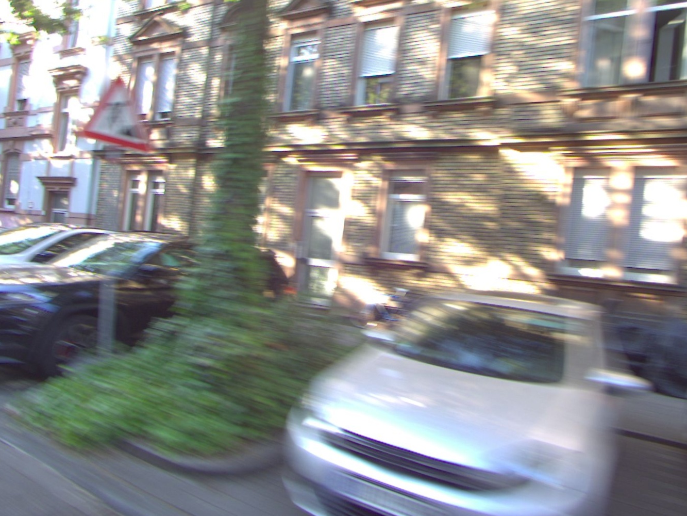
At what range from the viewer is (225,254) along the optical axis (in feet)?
15.6

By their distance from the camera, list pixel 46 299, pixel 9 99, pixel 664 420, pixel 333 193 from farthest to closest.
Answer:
pixel 9 99 > pixel 333 193 > pixel 664 420 > pixel 46 299

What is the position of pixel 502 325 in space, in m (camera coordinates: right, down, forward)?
(1.21, 0.50, 3.79)

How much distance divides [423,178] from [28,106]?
16937 millimetres

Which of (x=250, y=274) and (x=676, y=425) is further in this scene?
(x=676, y=425)

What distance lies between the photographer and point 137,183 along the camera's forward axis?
17.2 m

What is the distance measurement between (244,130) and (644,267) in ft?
25.5

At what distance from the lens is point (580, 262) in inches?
384

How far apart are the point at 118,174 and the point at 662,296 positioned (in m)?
15.8

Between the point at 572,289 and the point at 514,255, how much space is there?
1293mm

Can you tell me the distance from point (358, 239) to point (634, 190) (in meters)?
5.91

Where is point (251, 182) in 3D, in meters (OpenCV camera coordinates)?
(-0.84, -0.67, 4.77)

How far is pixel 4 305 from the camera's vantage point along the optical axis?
4879mm

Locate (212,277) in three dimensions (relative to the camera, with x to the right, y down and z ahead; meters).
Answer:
(-1.21, 0.17, 4.82)

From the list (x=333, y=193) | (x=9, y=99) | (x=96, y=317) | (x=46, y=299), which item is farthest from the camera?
(x=9, y=99)

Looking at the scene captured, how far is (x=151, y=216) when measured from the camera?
1655 cm

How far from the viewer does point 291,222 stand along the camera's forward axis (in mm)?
13375

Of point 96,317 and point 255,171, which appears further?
point 96,317

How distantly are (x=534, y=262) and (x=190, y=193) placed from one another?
32.9 feet

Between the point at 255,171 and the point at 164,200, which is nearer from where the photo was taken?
the point at 255,171

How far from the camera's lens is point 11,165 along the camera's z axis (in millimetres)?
21299

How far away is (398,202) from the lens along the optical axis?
1206cm

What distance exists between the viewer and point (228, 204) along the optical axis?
189 inches
